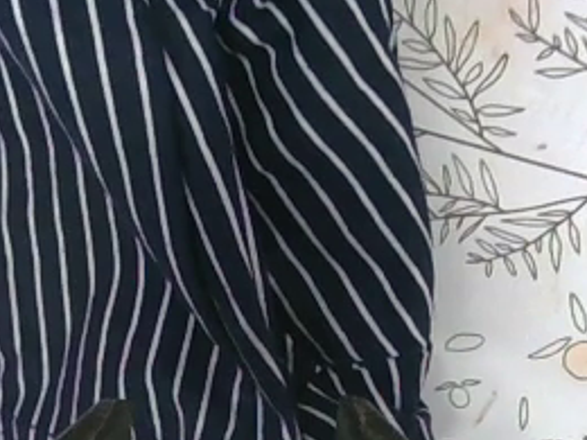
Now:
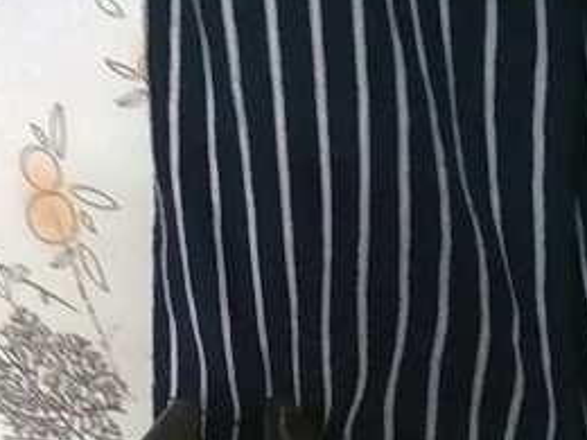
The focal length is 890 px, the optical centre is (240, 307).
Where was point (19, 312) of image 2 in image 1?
out of view
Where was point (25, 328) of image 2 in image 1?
out of view
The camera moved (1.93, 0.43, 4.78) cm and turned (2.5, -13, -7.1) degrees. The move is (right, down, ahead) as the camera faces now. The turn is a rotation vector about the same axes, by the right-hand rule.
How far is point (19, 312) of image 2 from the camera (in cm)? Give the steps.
Same point in image 1: out of view, so can't triangulate
Depth ~ 19.5 cm
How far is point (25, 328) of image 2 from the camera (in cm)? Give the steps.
Same point in image 1: out of view, so can't triangulate
Depth ~ 19.5 cm
